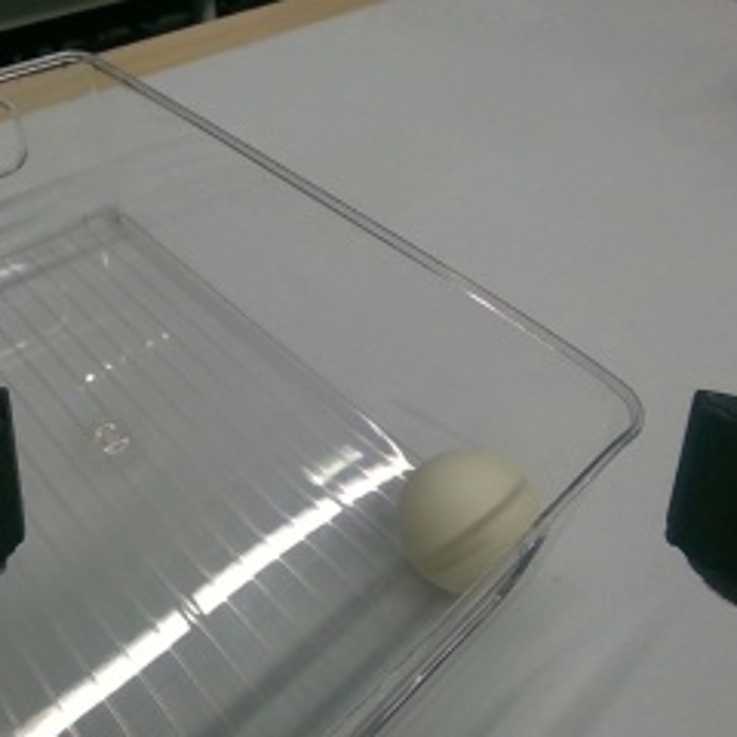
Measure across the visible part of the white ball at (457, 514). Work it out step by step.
Real span ≈ 3.8 cm
Edges: (411, 561), (509, 464)
Apparent span = √((509 − 411)² + (561 − 464)²) = 138 px
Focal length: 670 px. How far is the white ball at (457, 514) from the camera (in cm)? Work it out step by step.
Distance = focal length × real span / apparent span = 670 × 3.8 / 138 = 18.4 cm
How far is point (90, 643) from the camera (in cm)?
19.1
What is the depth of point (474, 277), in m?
0.312
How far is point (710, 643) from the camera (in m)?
0.199
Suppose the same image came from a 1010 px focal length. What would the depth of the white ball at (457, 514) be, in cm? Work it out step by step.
Distance = focal length × real span / apparent span = 1010 × 3.8 / 138 = 27.8 cm
